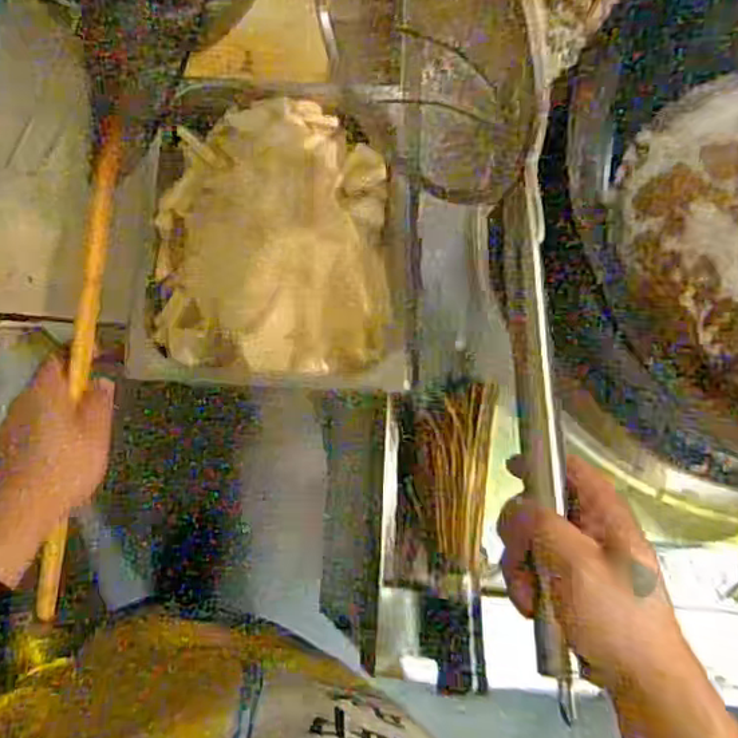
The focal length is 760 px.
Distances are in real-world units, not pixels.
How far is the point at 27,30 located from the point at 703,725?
2.912 ft

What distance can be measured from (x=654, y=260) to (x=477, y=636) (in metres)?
0.379

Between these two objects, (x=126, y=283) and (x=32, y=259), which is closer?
(x=126, y=283)

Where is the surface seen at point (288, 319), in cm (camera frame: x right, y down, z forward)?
(-8.2, -5.0, 75.9)

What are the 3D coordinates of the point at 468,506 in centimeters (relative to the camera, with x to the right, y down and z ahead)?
(8.5, 12.3, 72.5)

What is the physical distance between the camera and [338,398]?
0.771 m

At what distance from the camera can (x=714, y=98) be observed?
0.817 metres

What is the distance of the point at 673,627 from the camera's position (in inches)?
17.45

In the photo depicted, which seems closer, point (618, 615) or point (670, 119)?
point (618, 615)

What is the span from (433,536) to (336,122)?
0.442m

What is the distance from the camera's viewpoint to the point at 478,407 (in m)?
0.738

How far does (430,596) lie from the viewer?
2.366 feet

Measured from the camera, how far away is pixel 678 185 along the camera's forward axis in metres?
0.777

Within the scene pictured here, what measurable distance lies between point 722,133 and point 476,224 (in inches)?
9.90

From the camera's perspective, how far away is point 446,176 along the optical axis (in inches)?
31.96

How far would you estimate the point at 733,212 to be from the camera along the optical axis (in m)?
0.787

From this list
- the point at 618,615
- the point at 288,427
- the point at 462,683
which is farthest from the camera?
the point at 288,427

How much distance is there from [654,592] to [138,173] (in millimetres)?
571

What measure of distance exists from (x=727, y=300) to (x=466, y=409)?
0.260m

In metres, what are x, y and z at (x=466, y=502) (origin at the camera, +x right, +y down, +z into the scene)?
(0.084, 0.119, 0.726)

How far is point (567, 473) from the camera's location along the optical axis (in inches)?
19.14

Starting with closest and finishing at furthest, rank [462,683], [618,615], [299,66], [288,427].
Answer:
1. [618,615]
2. [462,683]
3. [288,427]
4. [299,66]
